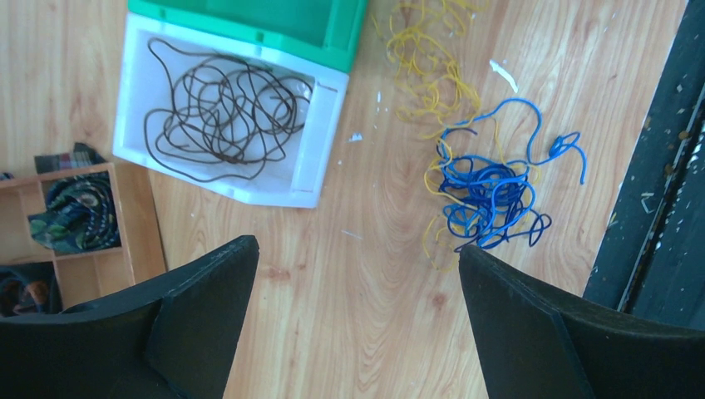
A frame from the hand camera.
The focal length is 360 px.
* **end effector lateral offset to the wooden divided tray at pixel (136, 224):** 24 cm left.
* **measured fingertip distance to the white bin at pixel (326, 141):** 18 cm.
* **the green bin at pixel (274, 41) ahead of fingertips along the approach axis:** 17 cm.
* **the wooden divided tray at pixel (136, 224) along-axis distance ahead of gripper:** 14 cm.
